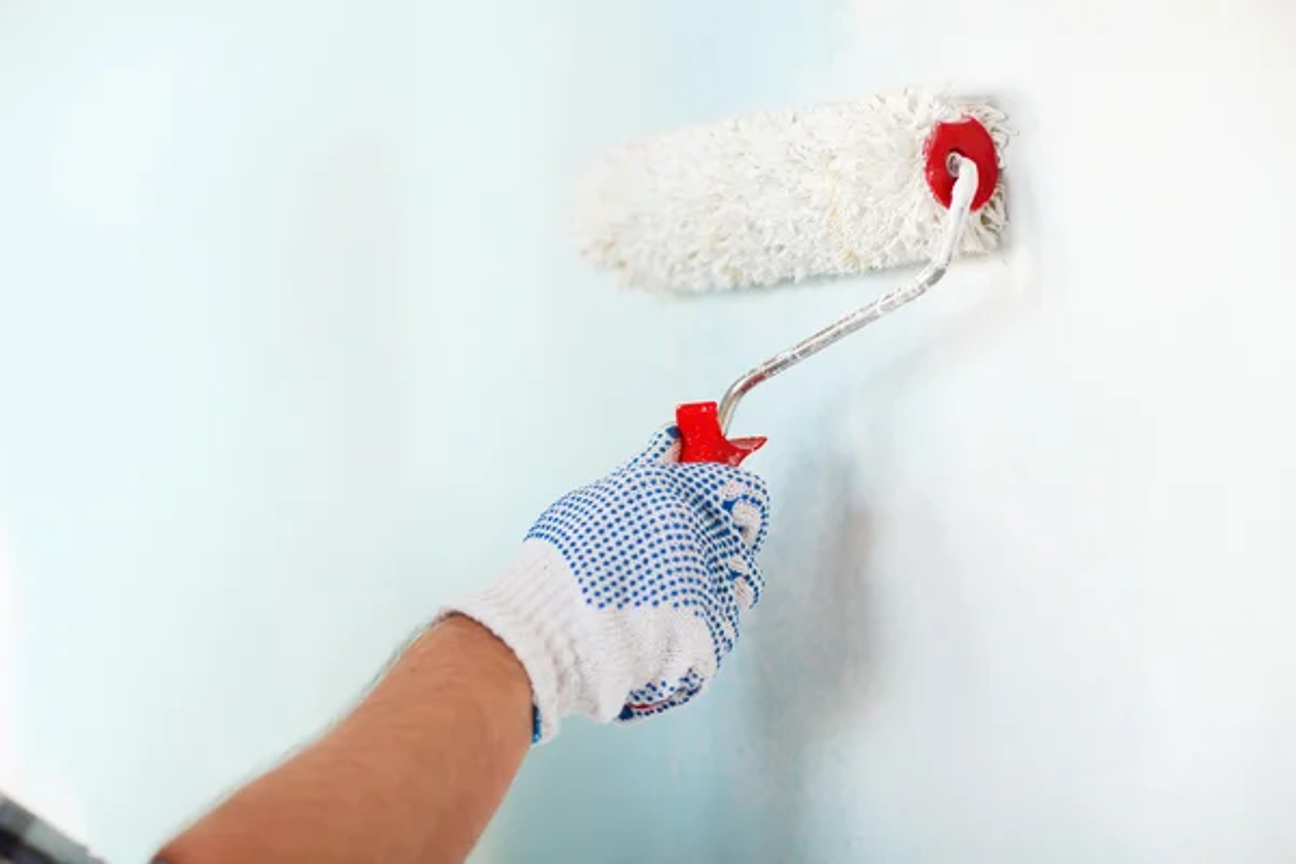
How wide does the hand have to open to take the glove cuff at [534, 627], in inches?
Approximately 3.6 in.
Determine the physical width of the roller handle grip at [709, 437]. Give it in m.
Approximately 0.028 m.
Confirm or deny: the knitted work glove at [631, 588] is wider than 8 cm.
Yes.
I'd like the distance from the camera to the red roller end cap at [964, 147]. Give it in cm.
Approximately 86.7 cm.
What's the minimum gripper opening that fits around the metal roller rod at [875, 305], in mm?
Approximately 8 mm.
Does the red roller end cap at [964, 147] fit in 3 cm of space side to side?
No.
